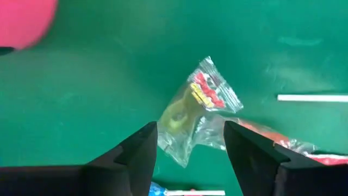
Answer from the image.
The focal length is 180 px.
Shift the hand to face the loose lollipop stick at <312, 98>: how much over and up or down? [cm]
8.3 cm right; 1.4 cm up
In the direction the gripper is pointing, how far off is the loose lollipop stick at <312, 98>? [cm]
Roughly 1.7 cm
